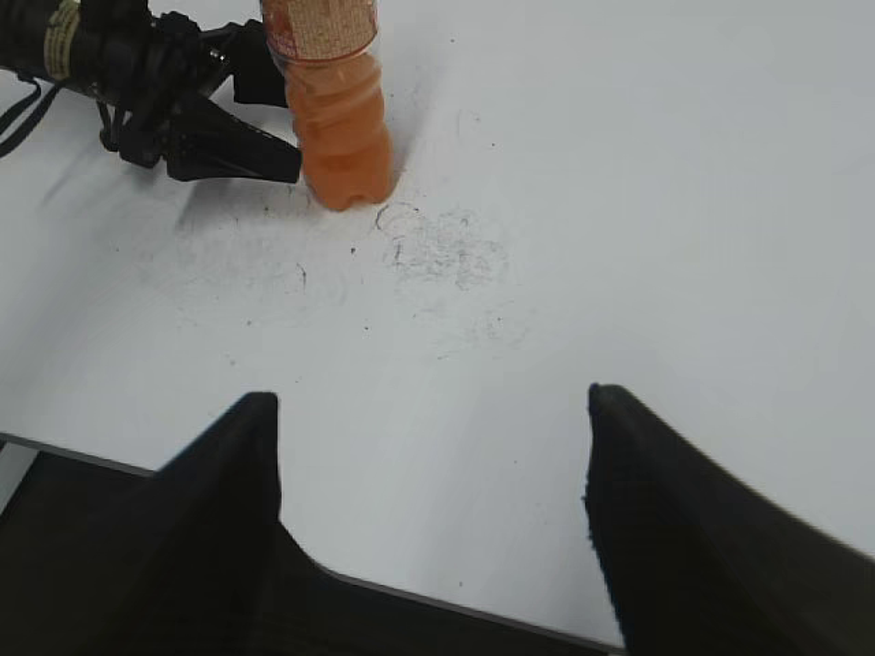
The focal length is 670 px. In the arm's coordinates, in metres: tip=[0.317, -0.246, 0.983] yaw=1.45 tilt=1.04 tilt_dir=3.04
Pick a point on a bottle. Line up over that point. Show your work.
Bottle: at (320, 40)
Spot straight below the gripper: (446, 637)
Gap right in the picture ≈ -0.051 m
Gap up in the picture ≈ 0.240 m
Picture right, in the arm's axes = (cos(yaw), sin(yaw)) = (cos(1.45), sin(1.45)) = (0.121, 0.993)
Picture up, in the arm's axes = (-sin(yaw), cos(yaw)) = (-0.993, 0.121)
Move = gap right × picture right + gap up × picture up = -0.051 × (0.121, 0.993) + 0.240 × (-0.993, 0.121) = (-0.244, -0.022) m
New position = tip + move = (0.317, -0.246) + (-0.244, -0.022) = (0.073, -0.268) m
Distance to move = √((-0.244)² + (-0.022)²) = 0.245 m
Lined up to begin with (within 0.02 m)? 0.245 ≥ 0.02, so no
